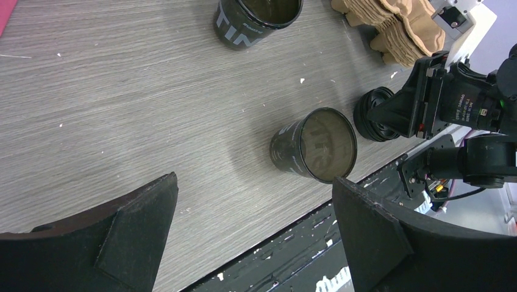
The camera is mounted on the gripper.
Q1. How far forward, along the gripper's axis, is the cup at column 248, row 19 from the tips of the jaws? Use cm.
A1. Approx. 19.7 cm.

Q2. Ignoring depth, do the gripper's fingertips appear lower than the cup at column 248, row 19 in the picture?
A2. Yes.

